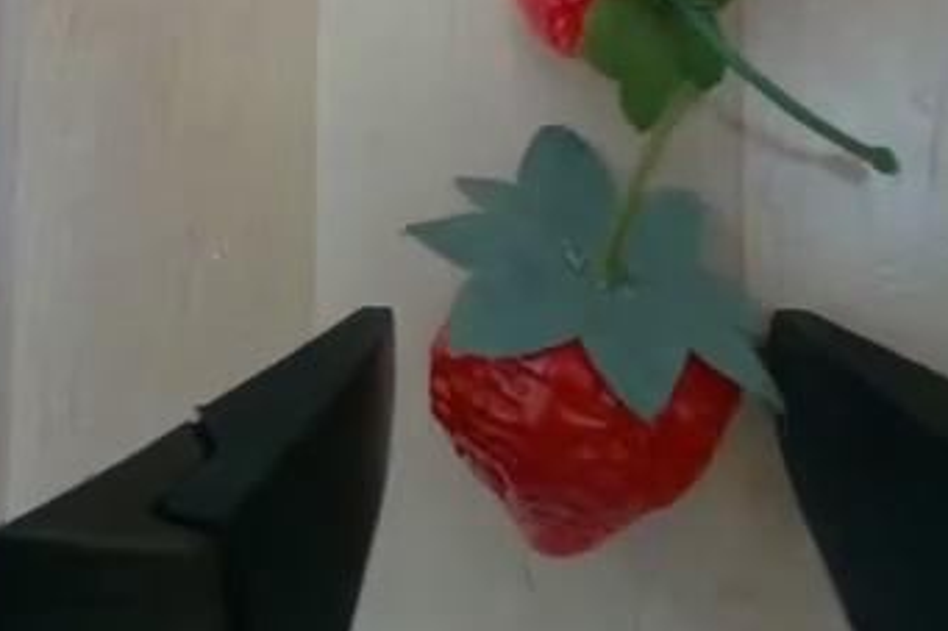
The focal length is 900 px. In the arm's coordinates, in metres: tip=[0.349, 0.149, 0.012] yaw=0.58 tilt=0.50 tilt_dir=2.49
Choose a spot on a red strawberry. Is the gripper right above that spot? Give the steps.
Red strawberry: pixel (576, 418)
Where the gripper would land: (585, 347)
Offset right in the image: about 0.002 m
Offset up in the image: about -0.005 m
Image right, in the arm's axes = (cos(yaw), sin(yaw)) = (cos(0.58), sin(0.58)) = (0.836, 0.548)
Image up, in the arm's axes = (-sin(yaw), cos(yaw)) = (-0.548, 0.836)
Move = offset right * image right + offset up * image up = 0.002 * (0.836, 0.548) + (-0.005) * (-0.548, 0.836) = (0.004, -0.003) m
Target = tip + move = (0.349, 0.149) + (0.004, -0.003) = (0.353, 0.146) m
Distance to move = sqrt(0.004^2 + (-0.003)^2) = 0.005 m
Lined up (within 0.02 m)? 0.005 < 0.02, so yes
